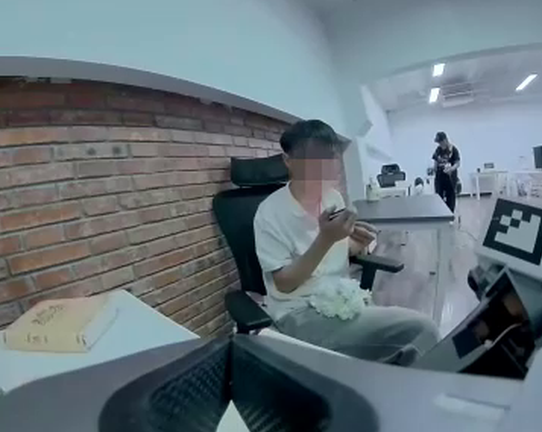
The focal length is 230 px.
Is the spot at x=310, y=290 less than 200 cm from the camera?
yep
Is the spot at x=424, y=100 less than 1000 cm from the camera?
yep
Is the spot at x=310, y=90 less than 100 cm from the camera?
nope
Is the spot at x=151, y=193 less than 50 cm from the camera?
nope
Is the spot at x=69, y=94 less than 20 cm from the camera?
nope
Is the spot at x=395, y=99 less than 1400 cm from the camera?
yep
